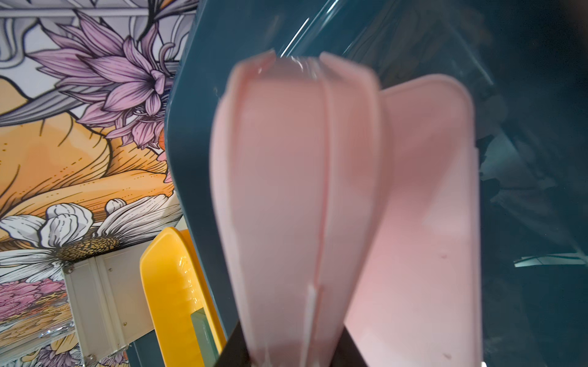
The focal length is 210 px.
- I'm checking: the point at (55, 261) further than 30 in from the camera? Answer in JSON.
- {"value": false}
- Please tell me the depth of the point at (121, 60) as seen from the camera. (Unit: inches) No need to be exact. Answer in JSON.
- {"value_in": 6}
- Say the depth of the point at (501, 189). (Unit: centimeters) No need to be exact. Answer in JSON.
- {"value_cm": 11}
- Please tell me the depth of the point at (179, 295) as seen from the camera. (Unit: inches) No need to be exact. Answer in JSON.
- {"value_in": 15}
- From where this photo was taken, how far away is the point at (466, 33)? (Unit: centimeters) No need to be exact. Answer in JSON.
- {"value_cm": 10}
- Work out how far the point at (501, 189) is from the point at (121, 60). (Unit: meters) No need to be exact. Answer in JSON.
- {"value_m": 0.26}
